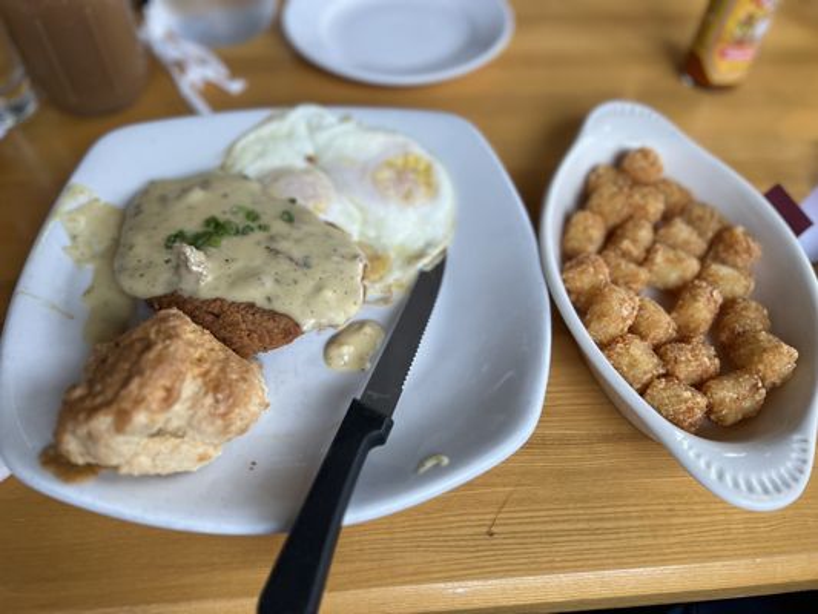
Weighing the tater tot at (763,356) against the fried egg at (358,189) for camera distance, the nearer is the tater tot.
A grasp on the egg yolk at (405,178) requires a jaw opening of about 35 millimeters.
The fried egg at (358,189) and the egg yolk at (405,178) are 27 millimeters apart.
